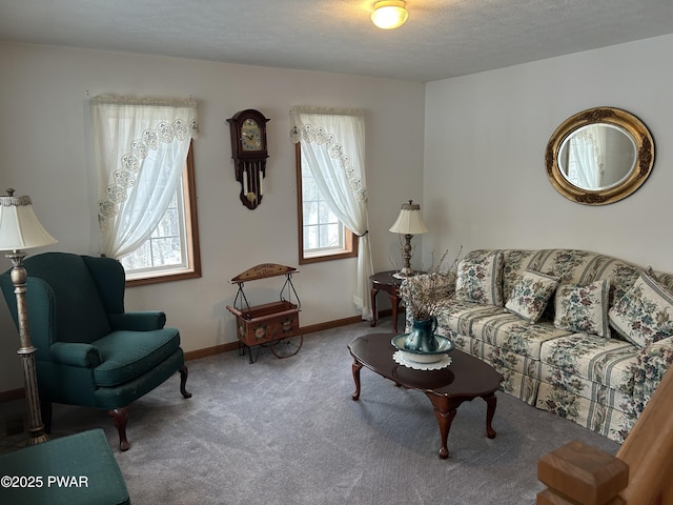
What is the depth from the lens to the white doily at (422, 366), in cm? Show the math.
Edge pixels: (392, 359), (451, 363)
Real size across the view ≈ 36.2 cm
Size in pixels = sqrt((451 - 392)^2 + (363 - 359)^2) = 59 px
Focal length ≈ 480 px
Distance = focal length * real size / size in pixels = 480 * 36.2 / 59 = 294.5 cm
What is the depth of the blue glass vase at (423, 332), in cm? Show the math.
Edge pixels: (428, 315), (428, 353)
Real size across the view ≈ 22.9 cm
Size in pixels = 353 - 315 = 38 px
Distance = focal length * real size / size in pixels = 480 * 22.9 / 38 = 289.3 cm
